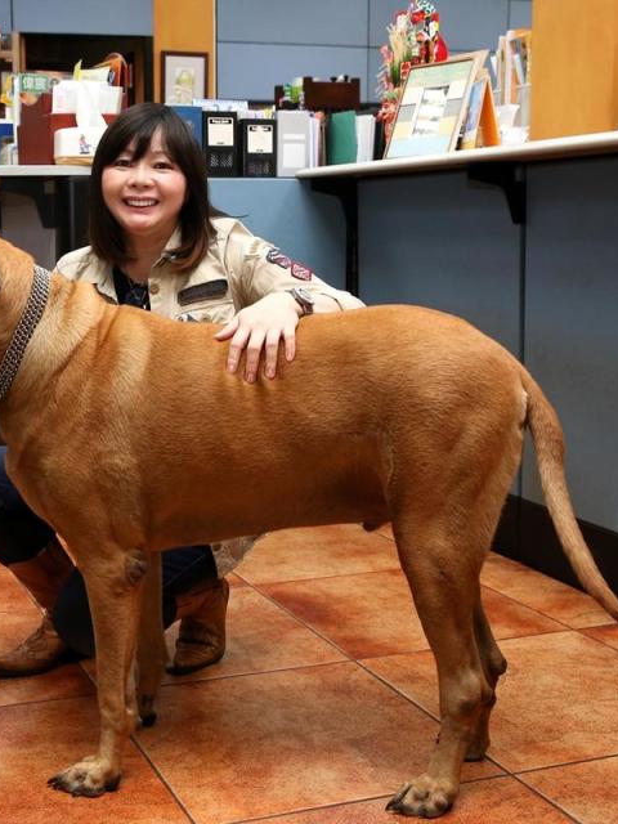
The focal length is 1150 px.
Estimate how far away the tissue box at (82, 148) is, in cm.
383.4
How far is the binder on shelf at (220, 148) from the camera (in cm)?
400.8
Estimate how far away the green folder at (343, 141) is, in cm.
414.1
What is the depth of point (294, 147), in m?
4.07
